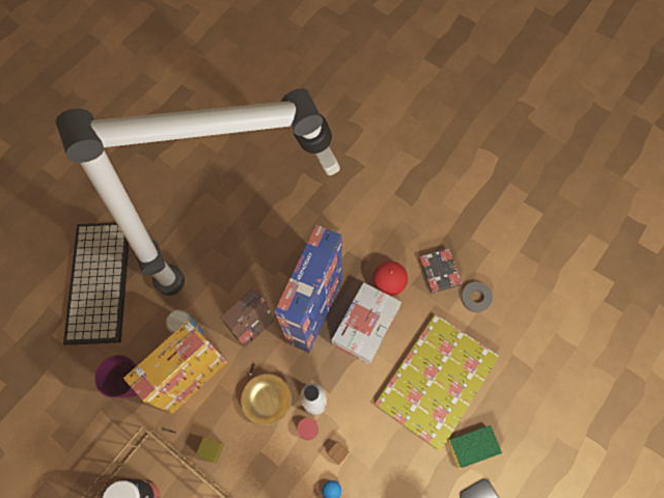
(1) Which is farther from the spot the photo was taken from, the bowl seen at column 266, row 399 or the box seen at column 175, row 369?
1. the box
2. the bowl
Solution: 2.
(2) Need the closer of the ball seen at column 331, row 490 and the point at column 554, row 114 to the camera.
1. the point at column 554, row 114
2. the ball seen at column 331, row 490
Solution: 2.
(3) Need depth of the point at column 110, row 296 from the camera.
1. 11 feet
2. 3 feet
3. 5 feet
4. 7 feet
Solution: 3.
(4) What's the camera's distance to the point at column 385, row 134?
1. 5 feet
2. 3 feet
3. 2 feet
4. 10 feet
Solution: 1.
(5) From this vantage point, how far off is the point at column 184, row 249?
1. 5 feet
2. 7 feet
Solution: 1.
